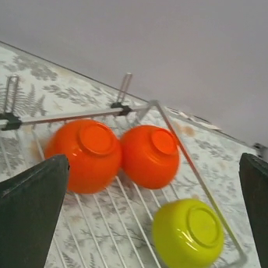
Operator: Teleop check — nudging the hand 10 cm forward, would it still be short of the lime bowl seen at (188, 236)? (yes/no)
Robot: No
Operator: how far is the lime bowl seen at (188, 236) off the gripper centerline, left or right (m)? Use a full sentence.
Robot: The lateral shift required before the jaws line up with the lime bowl seen at (188, 236) is 0.045 m to the right.
